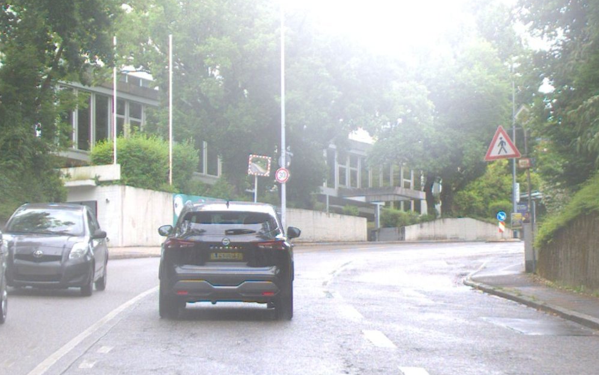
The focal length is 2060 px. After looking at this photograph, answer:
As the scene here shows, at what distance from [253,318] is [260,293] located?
0.45m

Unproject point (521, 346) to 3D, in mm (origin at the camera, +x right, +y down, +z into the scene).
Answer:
(2426, 1723, 22600)

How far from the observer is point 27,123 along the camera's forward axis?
197ft

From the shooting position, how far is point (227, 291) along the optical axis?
26907mm

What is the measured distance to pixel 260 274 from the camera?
1059 inches

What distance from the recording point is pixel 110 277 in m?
34.1

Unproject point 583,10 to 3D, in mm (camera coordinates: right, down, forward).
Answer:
(5272, -3267, 38532)

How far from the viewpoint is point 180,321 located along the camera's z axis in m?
25.9

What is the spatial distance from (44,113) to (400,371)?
157 ft

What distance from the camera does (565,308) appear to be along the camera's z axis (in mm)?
30500

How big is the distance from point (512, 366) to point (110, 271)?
1528cm

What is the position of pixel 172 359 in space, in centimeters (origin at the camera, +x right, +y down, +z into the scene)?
(-121, 162, 1951)

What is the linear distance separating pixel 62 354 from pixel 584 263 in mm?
21004

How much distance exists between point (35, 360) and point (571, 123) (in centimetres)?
2170

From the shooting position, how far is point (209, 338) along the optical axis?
73.7ft

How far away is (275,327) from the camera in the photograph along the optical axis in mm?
24859

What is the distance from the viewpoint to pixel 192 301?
89.4 ft

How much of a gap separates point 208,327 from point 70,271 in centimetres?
965
